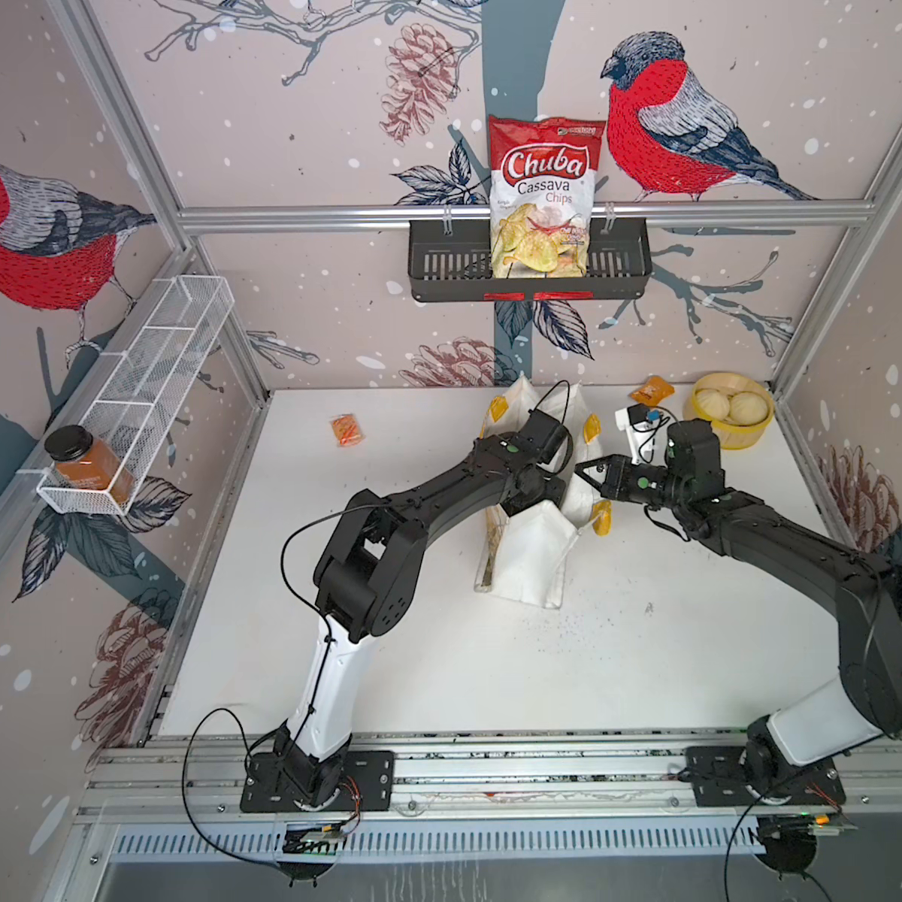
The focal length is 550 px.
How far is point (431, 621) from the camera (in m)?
0.902
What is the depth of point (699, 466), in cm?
69.4
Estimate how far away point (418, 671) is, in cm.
84.3
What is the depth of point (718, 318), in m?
1.175
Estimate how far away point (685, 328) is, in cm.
119.1
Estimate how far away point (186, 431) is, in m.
1.007
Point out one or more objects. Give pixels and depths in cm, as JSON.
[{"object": "orange snack packet", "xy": [346, 431], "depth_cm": 113.7}, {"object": "clear acrylic shelf", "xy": [175, 321], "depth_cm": 91.0}]
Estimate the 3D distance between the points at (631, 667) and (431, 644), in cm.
31.4
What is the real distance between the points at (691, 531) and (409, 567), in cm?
36.4
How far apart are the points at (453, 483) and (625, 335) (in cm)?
70.8
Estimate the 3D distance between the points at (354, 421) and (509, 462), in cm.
56.9
